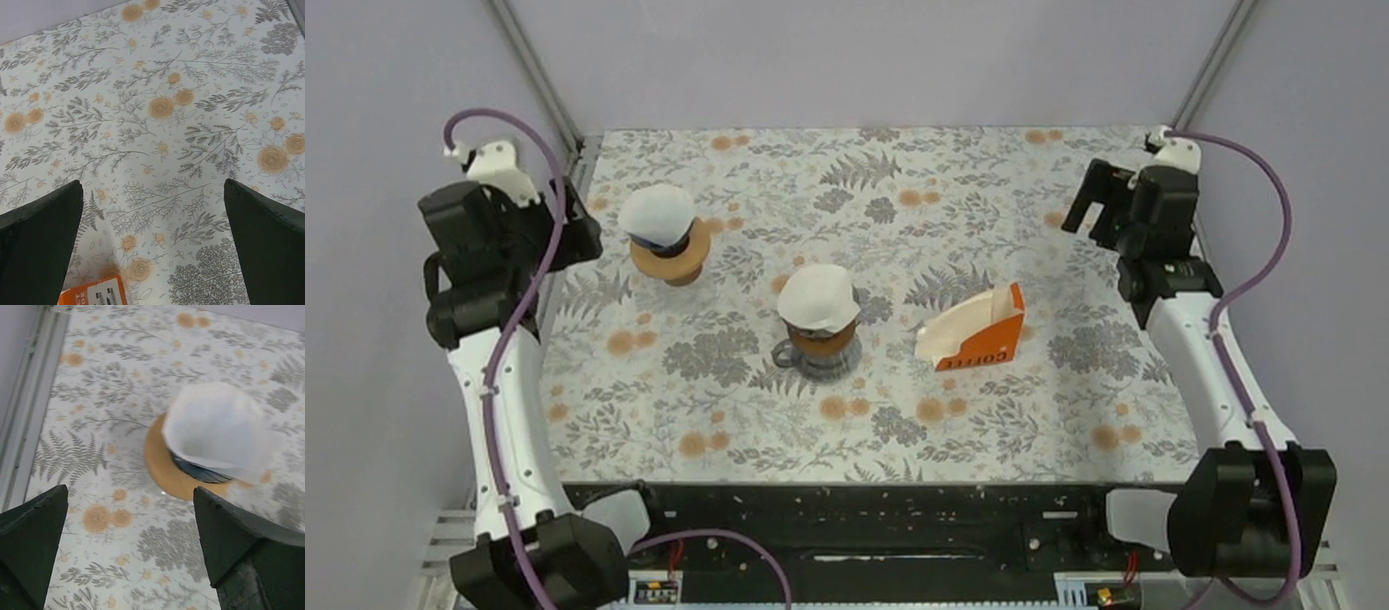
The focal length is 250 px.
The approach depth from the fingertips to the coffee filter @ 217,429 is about 0.12m.
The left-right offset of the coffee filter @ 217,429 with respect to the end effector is 0.10m right.
